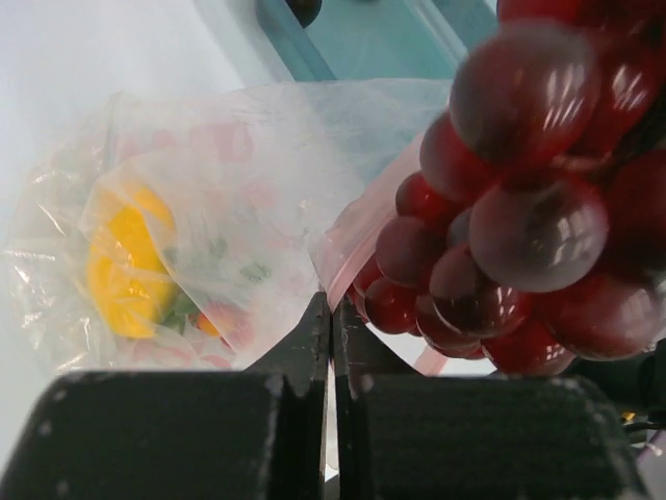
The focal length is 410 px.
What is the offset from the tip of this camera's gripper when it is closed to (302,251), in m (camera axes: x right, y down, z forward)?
(-0.023, -0.017, 0.186)

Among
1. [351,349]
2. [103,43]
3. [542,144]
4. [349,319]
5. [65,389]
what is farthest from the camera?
[103,43]

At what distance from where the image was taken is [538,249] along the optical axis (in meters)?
0.071

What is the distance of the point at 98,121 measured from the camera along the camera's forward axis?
346mm

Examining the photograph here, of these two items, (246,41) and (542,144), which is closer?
(542,144)

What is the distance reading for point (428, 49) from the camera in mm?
491

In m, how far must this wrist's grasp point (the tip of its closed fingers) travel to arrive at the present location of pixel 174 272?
0.213

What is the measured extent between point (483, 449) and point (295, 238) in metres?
0.313

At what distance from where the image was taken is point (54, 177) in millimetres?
326

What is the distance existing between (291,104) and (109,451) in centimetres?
39.2

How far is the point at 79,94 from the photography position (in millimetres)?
346

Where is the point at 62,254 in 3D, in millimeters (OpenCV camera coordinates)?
(-211, 4, 315)

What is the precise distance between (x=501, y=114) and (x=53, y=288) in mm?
347

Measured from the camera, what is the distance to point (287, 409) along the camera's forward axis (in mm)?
39

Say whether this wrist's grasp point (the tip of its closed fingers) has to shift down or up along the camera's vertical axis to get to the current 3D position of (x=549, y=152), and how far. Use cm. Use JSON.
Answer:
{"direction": "up", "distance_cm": 3.5}

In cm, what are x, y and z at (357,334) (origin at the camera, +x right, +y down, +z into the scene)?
(0.6, 2.1, 10.2)

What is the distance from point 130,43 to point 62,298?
23.6 cm

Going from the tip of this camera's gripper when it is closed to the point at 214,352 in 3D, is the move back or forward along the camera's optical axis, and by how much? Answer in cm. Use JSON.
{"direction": "forward", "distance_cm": 17.8}

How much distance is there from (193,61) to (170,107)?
5.6cm

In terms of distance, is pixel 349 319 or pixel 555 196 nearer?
pixel 555 196

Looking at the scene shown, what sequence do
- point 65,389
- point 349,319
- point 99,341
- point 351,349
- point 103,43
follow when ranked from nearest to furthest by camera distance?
point 65,389 < point 351,349 < point 349,319 < point 99,341 < point 103,43

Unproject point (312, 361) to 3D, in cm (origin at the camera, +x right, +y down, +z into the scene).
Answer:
(-0.4, 2.3, 8.5)

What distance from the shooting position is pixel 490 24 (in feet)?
1.482

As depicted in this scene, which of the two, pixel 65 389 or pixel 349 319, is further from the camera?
pixel 349 319

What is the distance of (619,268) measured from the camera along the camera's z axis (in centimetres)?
7.6

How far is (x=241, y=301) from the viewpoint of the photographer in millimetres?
326

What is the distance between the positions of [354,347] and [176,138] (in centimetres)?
32.5
